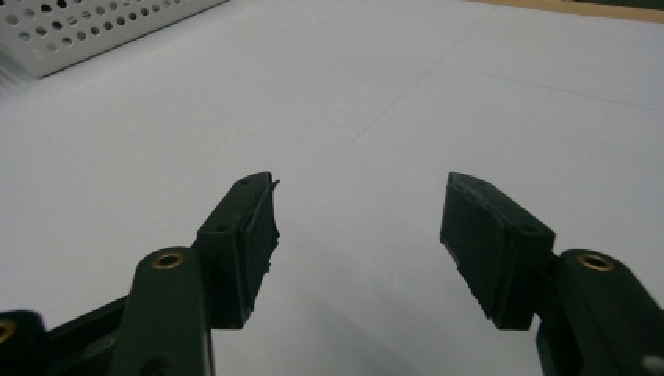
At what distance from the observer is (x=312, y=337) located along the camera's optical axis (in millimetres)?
136

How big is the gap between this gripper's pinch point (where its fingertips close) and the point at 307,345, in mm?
63

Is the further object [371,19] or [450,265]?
[371,19]

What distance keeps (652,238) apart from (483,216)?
0.131 meters

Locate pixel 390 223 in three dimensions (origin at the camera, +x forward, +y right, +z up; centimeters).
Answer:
(17.3, 3.0, -1.8)

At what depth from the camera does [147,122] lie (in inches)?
10.40

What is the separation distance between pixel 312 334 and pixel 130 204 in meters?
0.138

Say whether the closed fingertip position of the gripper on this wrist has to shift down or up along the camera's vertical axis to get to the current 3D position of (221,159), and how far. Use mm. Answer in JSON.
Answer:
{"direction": "up", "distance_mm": 25}

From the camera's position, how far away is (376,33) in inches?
13.37

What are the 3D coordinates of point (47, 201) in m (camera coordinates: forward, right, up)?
(0.211, -0.178, -0.009)

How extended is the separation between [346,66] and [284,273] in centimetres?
20.3

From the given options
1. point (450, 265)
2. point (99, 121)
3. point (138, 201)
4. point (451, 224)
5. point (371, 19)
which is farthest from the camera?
point (371, 19)

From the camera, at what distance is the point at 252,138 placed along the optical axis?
0.774 feet

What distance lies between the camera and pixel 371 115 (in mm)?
241

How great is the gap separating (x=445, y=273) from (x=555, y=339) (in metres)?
0.086

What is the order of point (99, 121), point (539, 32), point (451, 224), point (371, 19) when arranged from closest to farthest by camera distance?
point (451, 224), point (99, 121), point (539, 32), point (371, 19)

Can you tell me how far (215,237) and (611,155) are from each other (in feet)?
0.725

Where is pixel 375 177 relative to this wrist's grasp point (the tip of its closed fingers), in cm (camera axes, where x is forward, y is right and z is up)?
(8.5, 1.6, 1.2)

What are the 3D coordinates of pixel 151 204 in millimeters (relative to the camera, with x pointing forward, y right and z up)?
(200, -106, -10)

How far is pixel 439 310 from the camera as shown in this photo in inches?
5.48

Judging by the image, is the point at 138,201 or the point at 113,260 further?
the point at 138,201

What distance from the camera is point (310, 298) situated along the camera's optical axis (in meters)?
0.149

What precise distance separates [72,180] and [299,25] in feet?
0.879

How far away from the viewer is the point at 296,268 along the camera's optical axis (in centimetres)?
16.0

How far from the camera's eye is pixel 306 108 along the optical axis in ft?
0.840

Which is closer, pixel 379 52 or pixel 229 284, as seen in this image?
pixel 229 284

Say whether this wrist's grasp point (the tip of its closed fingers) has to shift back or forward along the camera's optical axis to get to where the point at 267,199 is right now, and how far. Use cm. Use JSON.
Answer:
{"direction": "back", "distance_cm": 2.1}
